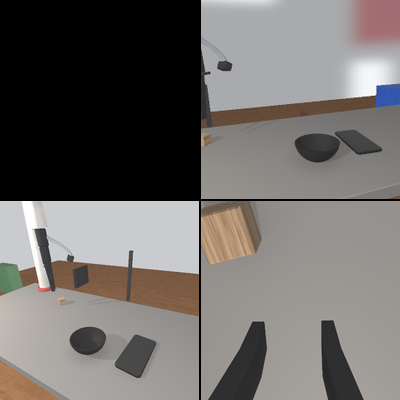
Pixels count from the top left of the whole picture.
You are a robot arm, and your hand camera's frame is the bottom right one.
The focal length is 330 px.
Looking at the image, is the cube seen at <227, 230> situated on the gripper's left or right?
left
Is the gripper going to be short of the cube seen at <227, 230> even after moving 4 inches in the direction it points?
No
